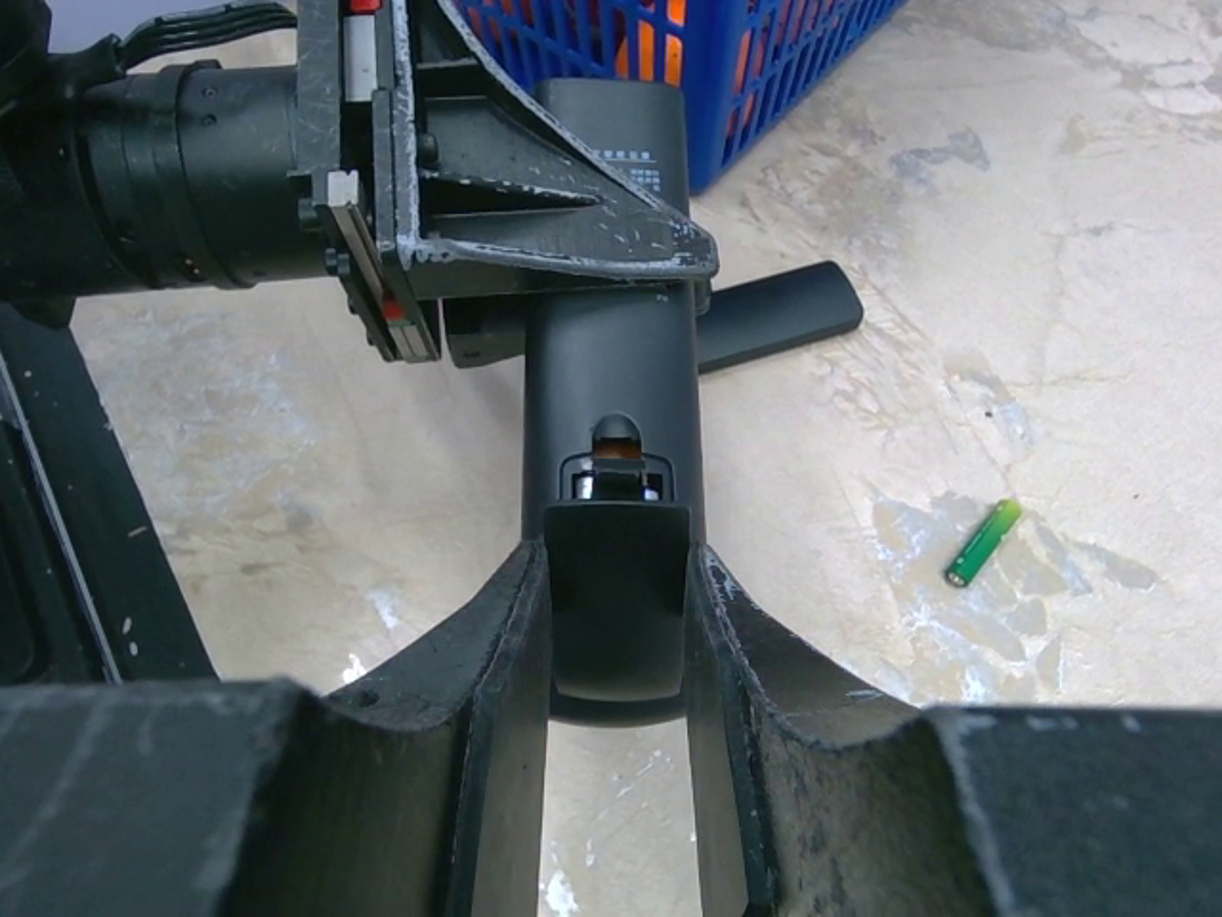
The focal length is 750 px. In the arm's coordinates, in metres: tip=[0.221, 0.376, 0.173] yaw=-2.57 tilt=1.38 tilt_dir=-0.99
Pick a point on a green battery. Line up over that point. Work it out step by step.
Green battery: at (978, 549)
Spot straight below the gripper: (619, 560)
Error right in the image ≈ 0.140 m
Error up in the image ≈ 0.063 m
Image right, in the arm's axes = (cos(yaw), sin(yaw)) = (cos(-2.57), sin(-2.57)) = (-0.841, -0.541)
Image up, in the arm's axes = (-sin(yaw), cos(yaw)) = (0.541, -0.841)
Move = error right * image right + error up * image up = 0.140 * (-0.841, -0.541) + 0.063 * (0.541, -0.841) = (-0.084, -0.129) m
Goal = tip + move = (0.221, 0.376) + (-0.084, -0.129) = (0.137, 0.247) m
Length of the move = sqrt((-0.084)^2 + (-0.129)^2) = 0.154 m
Lined up to begin with (within 0.02 m)? 0.154 >= 0.02, so no
